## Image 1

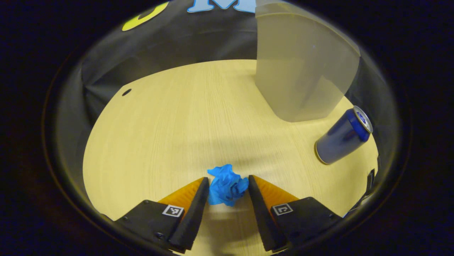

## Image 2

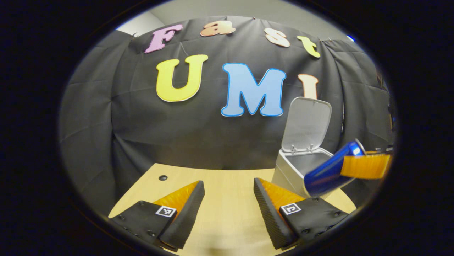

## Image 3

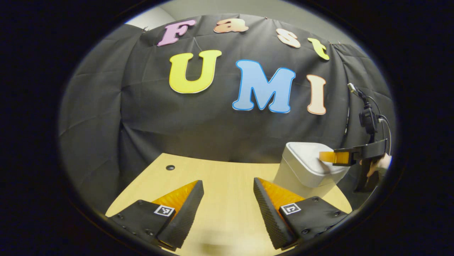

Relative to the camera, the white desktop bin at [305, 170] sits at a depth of twenty-two centimetres.
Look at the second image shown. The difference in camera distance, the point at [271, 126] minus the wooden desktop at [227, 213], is twenty-four centimetres.
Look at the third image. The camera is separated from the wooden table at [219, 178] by fifty-nine centimetres.
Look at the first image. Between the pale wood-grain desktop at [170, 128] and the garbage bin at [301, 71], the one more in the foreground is the garbage bin.
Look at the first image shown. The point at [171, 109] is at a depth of twenty-five centimetres.
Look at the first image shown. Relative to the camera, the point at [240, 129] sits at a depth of twenty-one centimetres.
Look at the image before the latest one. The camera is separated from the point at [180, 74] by fifty-two centimetres.
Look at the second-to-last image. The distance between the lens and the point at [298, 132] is thirty-three centimetres.
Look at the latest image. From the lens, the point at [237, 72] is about fifty-six centimetres away.
